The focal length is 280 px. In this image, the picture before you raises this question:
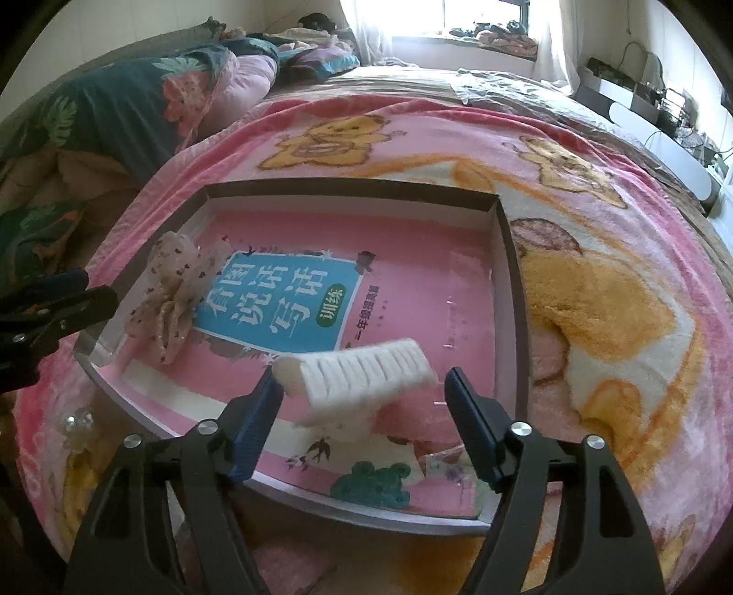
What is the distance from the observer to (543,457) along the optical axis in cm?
5.6

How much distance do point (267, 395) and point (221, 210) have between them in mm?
259

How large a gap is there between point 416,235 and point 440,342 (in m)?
0.099

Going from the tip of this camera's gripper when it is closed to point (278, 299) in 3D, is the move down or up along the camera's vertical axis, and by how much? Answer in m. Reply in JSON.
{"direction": "up", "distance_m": 0.038}

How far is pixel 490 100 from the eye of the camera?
46.8cm

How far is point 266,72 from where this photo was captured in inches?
26.03

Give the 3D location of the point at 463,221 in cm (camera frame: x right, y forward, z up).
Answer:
(8.3, 21.9, 6.7)

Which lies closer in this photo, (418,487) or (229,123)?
(418,487)

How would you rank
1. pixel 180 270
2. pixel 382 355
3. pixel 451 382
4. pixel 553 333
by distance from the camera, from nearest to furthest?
pixel 451 382
pixel 382 355
pixel 553 333
pixel 180 270

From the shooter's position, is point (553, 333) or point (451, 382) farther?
point (553, 333)

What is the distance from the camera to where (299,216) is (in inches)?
9.89

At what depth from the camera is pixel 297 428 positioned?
5.34 inches

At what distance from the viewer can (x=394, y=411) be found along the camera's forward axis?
0.139 meters

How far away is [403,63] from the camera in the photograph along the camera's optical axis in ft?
5.500

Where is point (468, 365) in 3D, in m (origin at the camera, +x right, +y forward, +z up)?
(0.060, 0.151, -0.037)

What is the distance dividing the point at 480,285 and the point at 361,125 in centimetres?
37.2

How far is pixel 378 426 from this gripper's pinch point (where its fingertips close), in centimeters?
2.9

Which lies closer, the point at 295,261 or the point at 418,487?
the point at 418,487

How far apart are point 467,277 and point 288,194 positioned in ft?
0.583

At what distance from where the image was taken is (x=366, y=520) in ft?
0.264

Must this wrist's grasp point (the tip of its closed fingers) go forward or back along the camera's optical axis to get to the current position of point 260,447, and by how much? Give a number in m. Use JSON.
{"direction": "back", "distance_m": 0.049}

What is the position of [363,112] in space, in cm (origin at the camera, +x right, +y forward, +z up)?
(0.1, 45.6, 36.3)

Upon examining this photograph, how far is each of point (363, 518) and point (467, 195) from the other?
0.227m

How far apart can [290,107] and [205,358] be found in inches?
21.71

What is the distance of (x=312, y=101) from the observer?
0.465 metres

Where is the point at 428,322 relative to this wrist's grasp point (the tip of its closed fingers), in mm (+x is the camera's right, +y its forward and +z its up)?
(39, 42, 23)

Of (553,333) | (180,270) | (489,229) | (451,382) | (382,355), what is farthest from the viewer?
(489,229)
